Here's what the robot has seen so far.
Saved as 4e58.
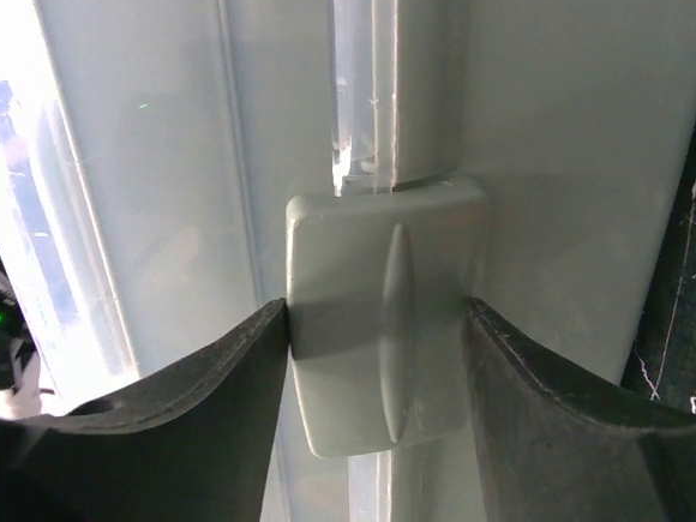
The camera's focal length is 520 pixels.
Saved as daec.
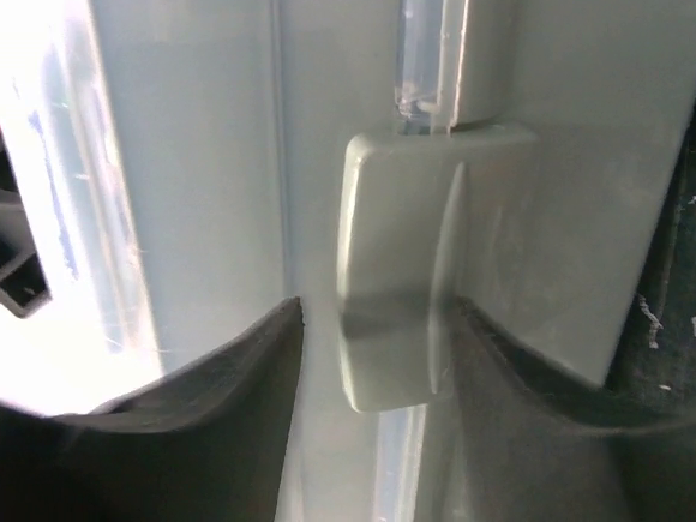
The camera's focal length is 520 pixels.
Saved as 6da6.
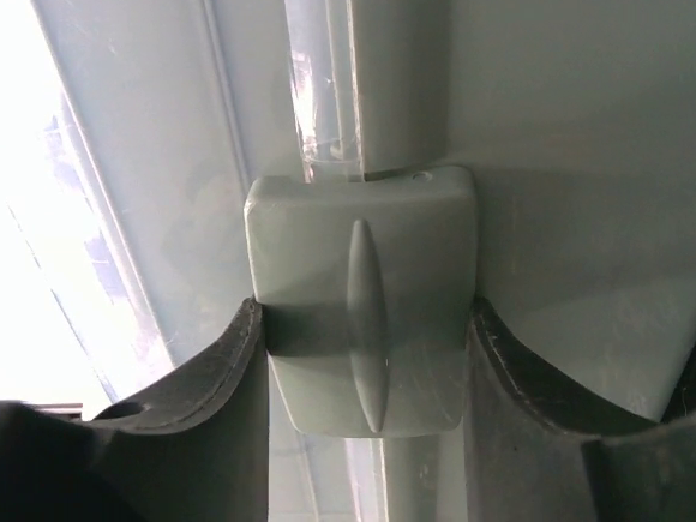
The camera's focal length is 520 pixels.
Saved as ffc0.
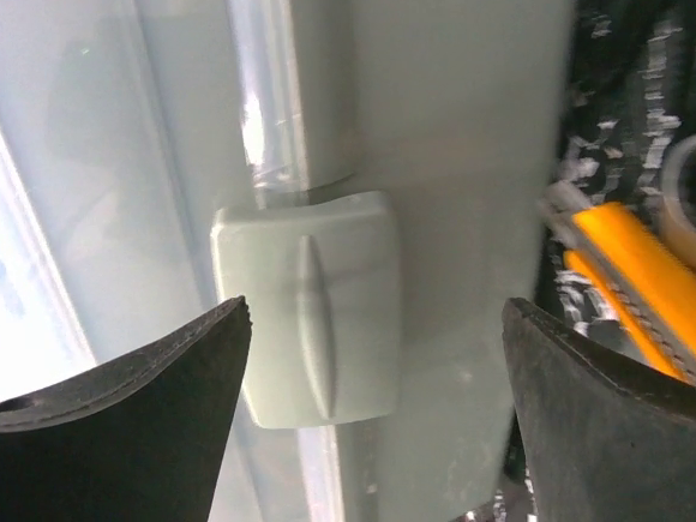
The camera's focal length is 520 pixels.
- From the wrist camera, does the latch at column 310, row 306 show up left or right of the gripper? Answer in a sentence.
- Horizontally, the latch at column 310, row 306 is offset from the gripper to the left.
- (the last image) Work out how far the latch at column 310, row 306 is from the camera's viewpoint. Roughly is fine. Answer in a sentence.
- The latch at column 310, row 306 has a depth from the camera of 17 cm.
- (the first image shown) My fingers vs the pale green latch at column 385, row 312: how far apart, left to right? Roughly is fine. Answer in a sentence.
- The off-center distance of the pale green latch at column 385, row 312 from the gripper centerline is 1 cm right.
